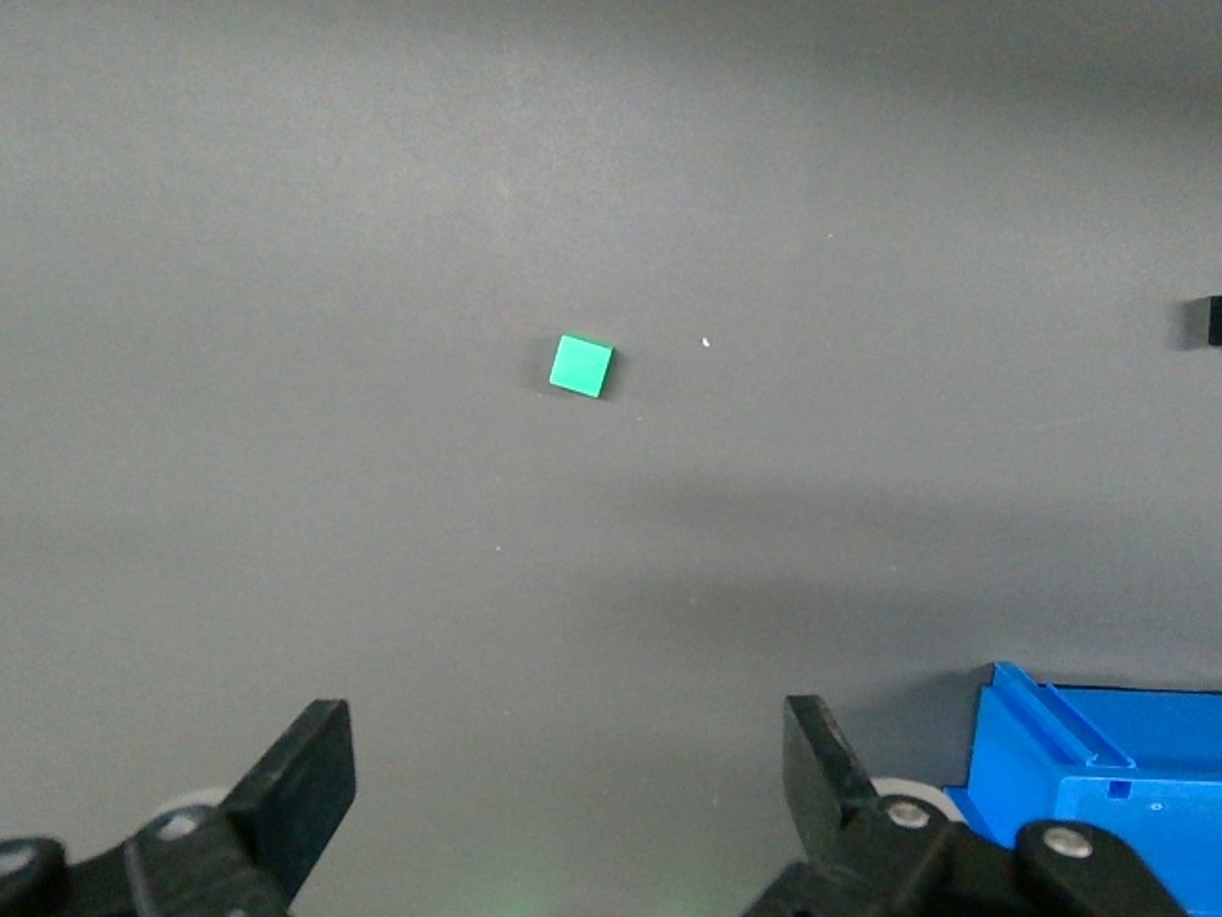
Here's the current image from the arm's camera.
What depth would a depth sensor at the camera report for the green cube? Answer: 538 millimeters
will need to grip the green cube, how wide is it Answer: 37 millimeters
